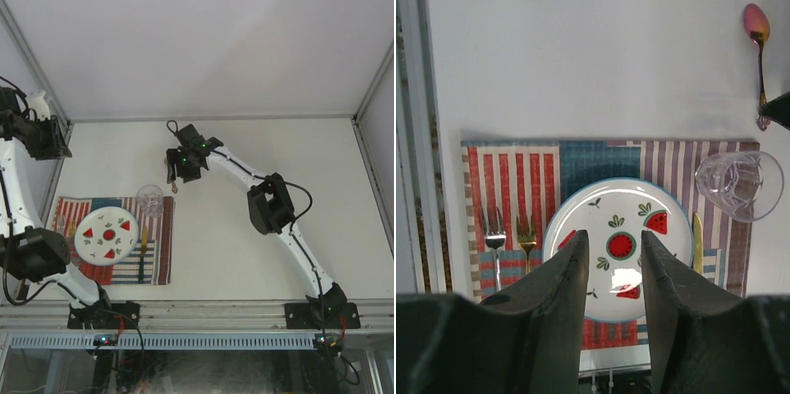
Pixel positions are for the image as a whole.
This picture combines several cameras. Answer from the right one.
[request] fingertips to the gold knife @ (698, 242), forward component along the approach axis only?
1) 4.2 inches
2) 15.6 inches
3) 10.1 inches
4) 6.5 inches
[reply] 4) 6.5 inches
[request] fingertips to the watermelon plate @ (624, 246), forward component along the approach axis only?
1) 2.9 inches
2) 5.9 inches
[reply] 2) 5.9 inches
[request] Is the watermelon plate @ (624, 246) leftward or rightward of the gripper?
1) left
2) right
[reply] 2) right
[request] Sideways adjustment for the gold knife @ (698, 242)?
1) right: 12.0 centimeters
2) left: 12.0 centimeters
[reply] 1) right: 12.0 centimeters
